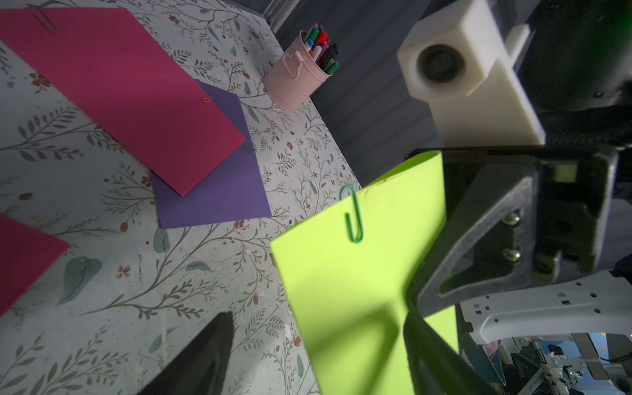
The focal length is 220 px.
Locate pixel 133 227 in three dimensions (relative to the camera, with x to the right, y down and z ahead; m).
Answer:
(-0.172, 0.027, 0.208)

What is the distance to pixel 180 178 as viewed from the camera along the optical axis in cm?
25.7

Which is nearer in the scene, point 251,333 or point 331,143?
point 251,333

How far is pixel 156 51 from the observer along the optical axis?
30.1cm

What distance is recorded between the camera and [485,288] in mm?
113

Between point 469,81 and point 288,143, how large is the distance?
37.9 centimetres

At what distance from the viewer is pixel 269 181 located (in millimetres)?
367

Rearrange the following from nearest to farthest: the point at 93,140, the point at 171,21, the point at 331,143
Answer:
the point at 93,140, the point at 171,21, the point at 331,143

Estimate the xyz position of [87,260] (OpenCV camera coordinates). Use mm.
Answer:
(-183, 48, 177)

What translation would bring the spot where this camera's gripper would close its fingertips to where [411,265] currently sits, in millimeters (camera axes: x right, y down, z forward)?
(43, -22, 4)

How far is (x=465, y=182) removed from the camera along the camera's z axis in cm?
12.7

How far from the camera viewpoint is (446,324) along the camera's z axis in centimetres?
11.8

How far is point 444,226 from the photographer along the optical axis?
0.357ft

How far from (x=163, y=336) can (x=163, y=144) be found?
0.19 meters

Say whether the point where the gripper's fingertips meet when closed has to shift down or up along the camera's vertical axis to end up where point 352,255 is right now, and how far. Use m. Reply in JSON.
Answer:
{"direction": "up", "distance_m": 0.030}

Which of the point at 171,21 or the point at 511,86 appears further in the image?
the point at 171,21

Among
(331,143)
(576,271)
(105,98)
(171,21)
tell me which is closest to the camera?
(576,271)

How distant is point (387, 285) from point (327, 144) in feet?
1.70

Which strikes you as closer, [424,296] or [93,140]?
[424,296]

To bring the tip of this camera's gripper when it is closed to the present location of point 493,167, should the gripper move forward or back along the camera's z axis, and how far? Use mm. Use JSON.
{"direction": "forward", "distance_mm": 18}

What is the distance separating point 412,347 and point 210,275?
22.0 cm

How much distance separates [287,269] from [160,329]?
7.83 inches

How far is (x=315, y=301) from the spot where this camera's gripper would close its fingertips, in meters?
0.03

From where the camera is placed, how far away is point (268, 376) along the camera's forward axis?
0.811 ft

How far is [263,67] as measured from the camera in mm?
492

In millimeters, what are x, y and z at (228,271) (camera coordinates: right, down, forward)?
(-102, 82, 259)

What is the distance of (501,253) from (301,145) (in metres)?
0.41
